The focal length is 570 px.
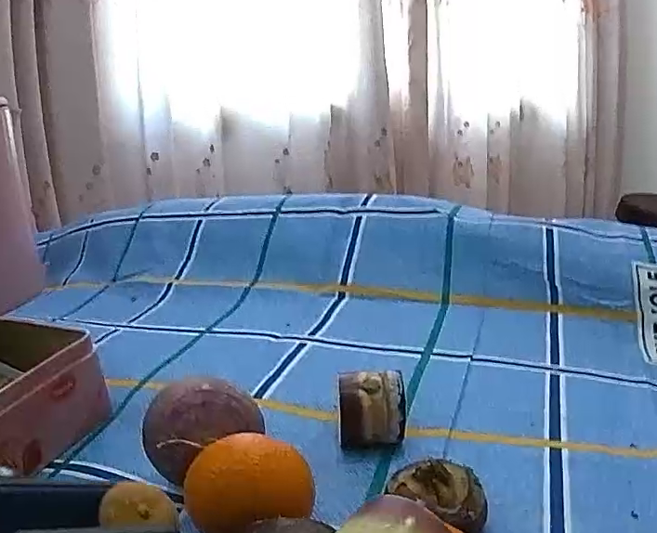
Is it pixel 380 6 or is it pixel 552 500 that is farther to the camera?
pixel 380 6

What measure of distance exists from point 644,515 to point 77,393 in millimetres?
275

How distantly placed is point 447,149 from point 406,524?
1723 millimetres

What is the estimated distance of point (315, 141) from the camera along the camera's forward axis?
1473 mm

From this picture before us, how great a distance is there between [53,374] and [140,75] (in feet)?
3.441

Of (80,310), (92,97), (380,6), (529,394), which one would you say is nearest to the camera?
(529,394)

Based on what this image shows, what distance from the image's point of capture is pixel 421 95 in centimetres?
160.7

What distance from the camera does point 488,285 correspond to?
15.80 inches

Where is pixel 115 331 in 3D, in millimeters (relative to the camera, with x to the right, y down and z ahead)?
(-162, 43, 413)

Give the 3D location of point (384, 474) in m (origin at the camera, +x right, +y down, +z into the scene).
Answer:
(0.023, 0.088, 0.229)

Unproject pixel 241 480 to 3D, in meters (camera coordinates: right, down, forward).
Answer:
(-0.030, 0.069, 0.178)

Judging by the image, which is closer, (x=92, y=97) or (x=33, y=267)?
(x=33, y=267)

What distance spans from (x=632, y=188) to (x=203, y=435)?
257.0 centimetres

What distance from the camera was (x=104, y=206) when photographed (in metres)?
1.155

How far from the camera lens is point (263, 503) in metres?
0.174

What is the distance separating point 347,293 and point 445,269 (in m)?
0.075

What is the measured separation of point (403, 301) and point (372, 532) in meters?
0.313

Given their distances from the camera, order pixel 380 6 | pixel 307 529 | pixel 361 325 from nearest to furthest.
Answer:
pixel 307 529 → pixel 361 325 → pixel 380 6

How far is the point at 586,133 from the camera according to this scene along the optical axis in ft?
6.971

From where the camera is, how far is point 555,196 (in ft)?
6.828

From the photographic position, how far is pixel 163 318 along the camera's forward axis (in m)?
0.433

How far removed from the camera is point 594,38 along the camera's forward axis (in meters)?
2.053

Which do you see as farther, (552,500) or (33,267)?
(33,267)
